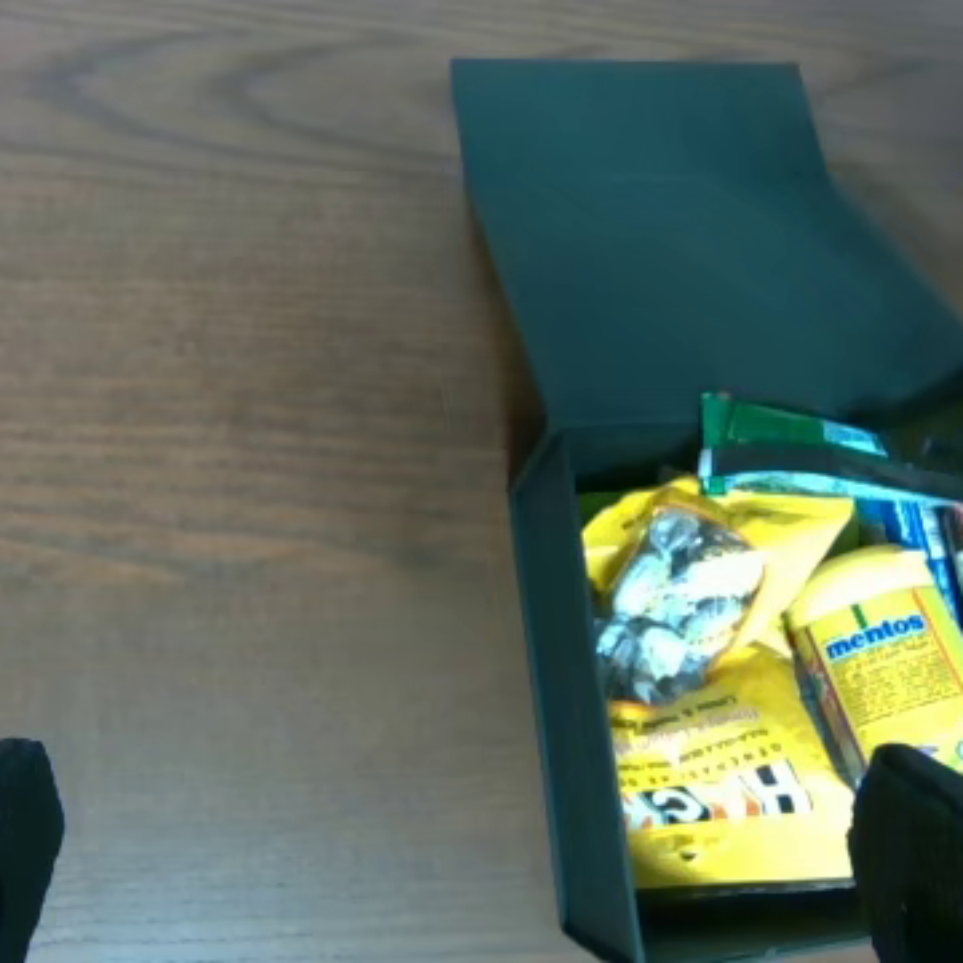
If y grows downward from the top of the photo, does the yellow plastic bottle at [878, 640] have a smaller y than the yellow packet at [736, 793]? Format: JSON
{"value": "yes"}

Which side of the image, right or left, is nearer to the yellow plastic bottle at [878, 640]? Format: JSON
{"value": "right"}

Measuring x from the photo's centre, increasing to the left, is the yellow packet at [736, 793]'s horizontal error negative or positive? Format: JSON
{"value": "negative"}

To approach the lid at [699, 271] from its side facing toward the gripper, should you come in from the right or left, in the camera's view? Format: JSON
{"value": "left"}

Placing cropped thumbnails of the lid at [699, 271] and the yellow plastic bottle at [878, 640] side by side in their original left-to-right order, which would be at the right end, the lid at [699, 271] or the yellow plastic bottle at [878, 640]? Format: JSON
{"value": "the yellow plastic bottle"}

